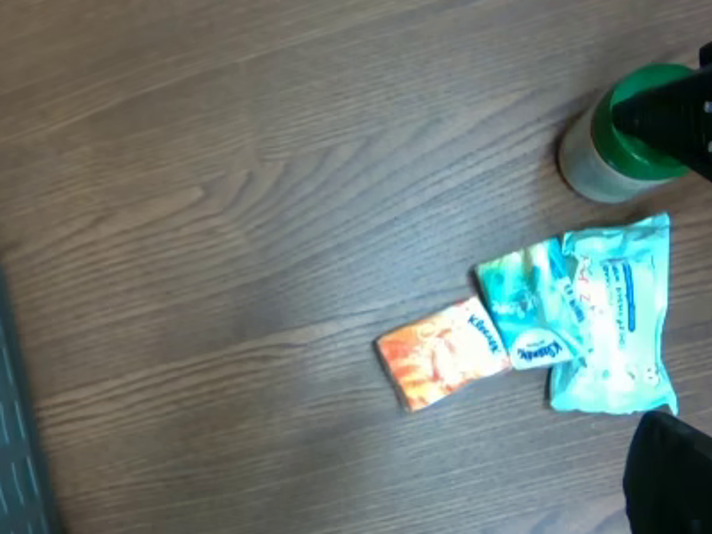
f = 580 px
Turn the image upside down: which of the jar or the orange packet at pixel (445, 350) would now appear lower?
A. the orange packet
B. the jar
B
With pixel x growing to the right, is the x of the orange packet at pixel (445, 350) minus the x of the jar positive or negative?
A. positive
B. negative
B
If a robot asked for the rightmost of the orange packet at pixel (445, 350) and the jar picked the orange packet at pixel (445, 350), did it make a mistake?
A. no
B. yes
B
